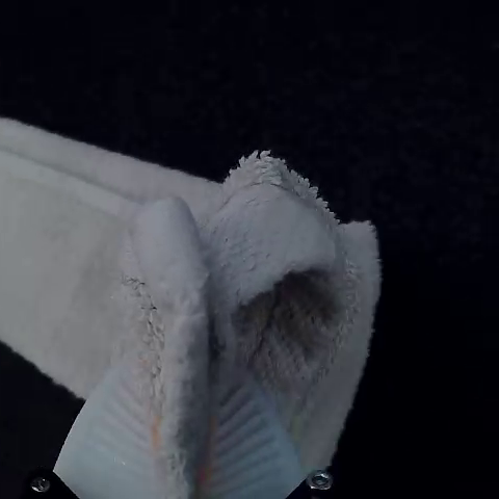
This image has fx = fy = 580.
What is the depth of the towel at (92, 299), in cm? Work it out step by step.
True size ~ 9.8 cm
Opposite edges: (65, 385), (137, 160)
Size in the image = sqrt((137 - 65)**2 + (385 - 160)**2) = 236 px
Depth = focal length * true size / size in the image = 580 * 9.8 / 236 = 24.1 cm
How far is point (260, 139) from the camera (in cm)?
22.2
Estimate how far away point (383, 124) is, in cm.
19.7
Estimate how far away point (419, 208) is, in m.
0.18
